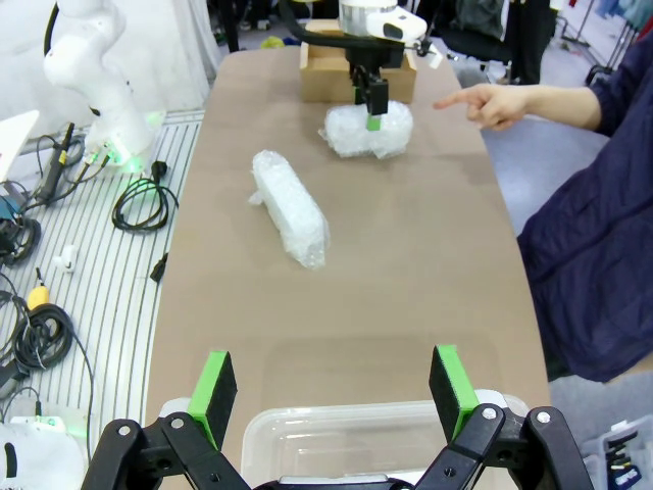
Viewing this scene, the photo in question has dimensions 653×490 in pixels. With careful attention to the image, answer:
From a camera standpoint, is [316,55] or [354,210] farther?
[316,55]

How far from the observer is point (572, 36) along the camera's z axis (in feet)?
9.526

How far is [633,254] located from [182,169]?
0.940m

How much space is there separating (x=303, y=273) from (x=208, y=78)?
212.1cm

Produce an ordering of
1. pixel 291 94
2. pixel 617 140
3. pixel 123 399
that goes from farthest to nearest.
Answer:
pixel 291 94
pixel 123 399
pixel 617 140

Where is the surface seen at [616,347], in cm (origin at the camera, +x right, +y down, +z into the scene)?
(47.0, 15.4, 45.9)

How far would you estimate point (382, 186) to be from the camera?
654mm

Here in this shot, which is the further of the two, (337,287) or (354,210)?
(354,210)

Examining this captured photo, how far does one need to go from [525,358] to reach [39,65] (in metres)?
2.392

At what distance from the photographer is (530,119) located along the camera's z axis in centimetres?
215.2

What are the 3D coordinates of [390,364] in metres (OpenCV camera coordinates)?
(0.088, 0.156, 0.500)

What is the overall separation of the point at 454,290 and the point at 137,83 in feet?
6.710

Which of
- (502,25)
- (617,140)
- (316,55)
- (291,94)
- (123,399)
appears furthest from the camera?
(502,25)

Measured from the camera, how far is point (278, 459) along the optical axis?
429 millimetres

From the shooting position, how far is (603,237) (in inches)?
18.87

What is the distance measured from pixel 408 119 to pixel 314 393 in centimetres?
48.6

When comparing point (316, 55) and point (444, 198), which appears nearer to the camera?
point (444, 198)

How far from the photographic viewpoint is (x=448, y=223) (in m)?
0.615

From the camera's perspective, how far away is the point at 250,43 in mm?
2443

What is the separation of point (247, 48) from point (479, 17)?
1.628 metres

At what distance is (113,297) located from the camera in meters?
0.696

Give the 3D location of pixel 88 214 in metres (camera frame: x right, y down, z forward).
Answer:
(-0.600, -0.095, 0.800)

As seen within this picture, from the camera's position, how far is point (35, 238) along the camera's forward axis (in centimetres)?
75.0
